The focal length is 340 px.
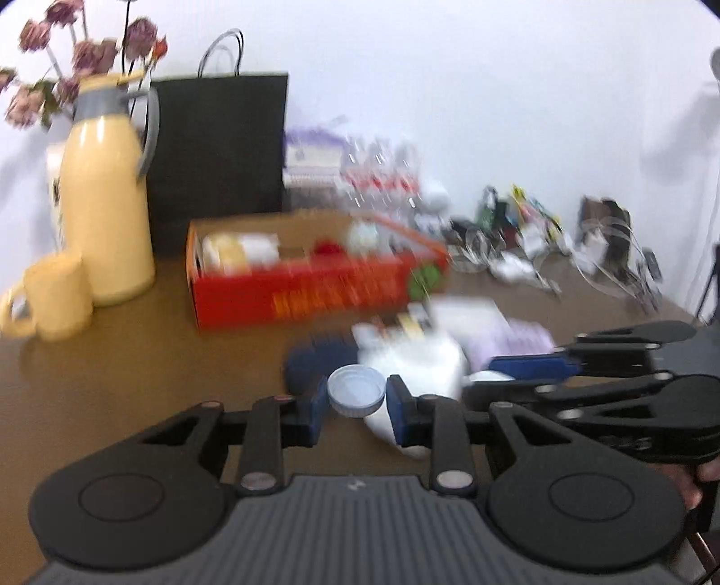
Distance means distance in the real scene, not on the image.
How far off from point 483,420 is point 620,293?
735 millimetres

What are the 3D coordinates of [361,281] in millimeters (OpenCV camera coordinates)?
(2, -20, 387)

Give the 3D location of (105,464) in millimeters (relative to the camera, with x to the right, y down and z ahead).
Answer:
(-55, 36, 51)

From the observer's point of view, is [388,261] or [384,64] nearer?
[388,261]

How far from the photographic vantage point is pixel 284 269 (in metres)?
0.341

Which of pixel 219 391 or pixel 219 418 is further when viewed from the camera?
pixel 219 391

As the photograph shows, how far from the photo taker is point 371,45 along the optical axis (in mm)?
565

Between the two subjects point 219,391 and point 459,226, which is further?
point 459,226

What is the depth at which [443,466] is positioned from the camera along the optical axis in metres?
0.064

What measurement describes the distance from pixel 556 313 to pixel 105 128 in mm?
694

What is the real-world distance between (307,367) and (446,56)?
76.4 cm

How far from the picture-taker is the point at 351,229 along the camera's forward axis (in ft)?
1.914

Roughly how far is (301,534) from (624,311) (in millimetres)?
694

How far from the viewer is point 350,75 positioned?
0.588 metres

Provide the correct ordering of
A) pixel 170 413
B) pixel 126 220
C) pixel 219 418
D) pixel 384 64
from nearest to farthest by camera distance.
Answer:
pixel 219 418, pixel 170 413, pixel 126 220, pixel 384 64

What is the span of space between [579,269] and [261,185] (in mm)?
731

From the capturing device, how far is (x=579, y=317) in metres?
0.458

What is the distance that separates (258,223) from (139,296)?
0.221m

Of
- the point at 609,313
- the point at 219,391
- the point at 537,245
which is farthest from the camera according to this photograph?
the point at 537,245

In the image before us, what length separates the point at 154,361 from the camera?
279 millimetres

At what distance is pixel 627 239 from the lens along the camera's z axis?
3.554 ft

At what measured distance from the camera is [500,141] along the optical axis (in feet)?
2.547

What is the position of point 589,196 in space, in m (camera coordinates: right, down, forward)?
(0.861, -0.384, 1.003)
